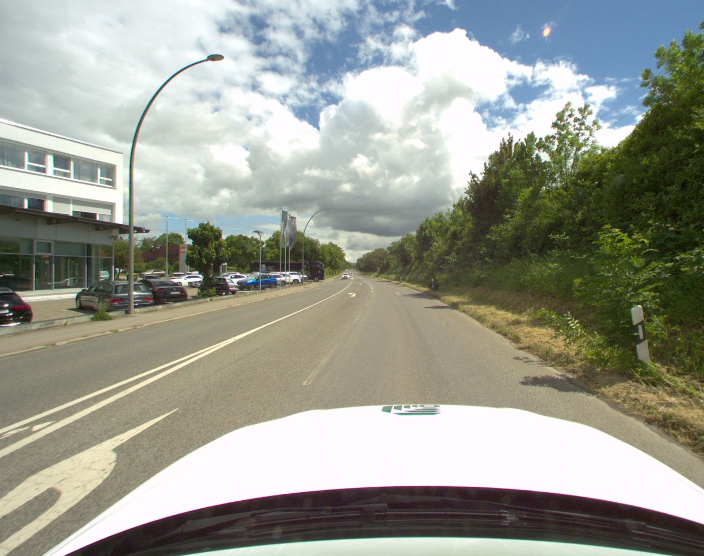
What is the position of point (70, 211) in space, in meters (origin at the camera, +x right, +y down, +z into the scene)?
(-19.56, -4.72, 28.83)

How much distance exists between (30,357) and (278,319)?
5.83 meters

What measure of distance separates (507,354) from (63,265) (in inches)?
1556

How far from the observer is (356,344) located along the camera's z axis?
7.67 meters

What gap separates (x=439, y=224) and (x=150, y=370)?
48.5 metres

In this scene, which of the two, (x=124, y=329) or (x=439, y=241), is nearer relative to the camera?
(x=124, y=329)

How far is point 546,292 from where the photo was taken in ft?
33.0

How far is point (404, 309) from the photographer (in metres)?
14.3

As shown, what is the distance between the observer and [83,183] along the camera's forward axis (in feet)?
95.8

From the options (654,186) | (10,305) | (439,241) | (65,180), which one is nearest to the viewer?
(654,186)

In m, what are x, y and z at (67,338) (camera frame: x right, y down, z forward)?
(-6.94, 1.48, 10.21)

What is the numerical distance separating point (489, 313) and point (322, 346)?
18.7 ft

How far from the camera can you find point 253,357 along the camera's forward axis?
22.4 ft

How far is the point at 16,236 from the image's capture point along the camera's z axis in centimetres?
2421

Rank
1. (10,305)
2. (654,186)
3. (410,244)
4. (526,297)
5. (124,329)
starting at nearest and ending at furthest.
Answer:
(654,186)
(526,297)
(124,329)
(10,305)
(410,244)

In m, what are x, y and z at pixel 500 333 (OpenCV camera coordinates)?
(3.64, 1.33, 8.23)

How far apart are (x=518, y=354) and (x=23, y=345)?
35.2 feet

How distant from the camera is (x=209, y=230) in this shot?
990 inches

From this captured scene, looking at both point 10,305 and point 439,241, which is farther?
point 439,241

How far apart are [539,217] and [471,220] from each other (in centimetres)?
1402

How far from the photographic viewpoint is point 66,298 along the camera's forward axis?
2588cm

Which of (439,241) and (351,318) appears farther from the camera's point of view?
(439,241)

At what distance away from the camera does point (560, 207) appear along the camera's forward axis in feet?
37.9
